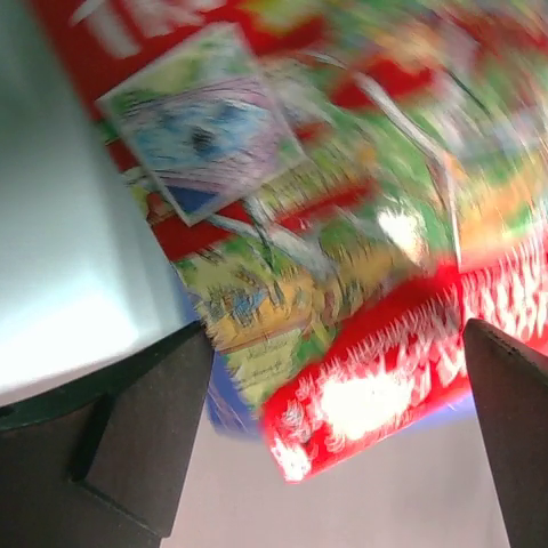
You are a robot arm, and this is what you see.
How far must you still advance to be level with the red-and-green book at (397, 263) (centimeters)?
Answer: 1.3
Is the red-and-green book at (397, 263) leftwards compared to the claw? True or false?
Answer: false
